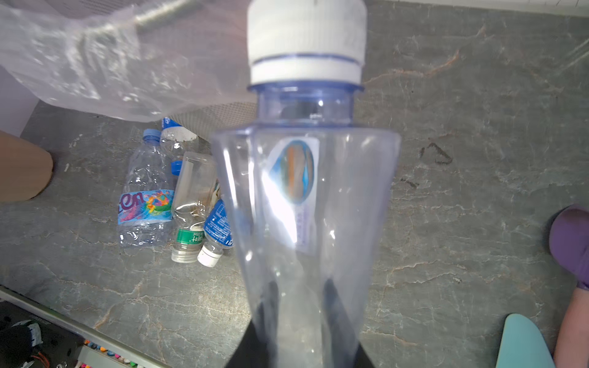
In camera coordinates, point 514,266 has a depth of twenty-nine centimetres.
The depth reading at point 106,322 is thirty-five centimetres.
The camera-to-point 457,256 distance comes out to thirty-one centimetres.
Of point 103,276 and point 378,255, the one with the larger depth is point 103,276.
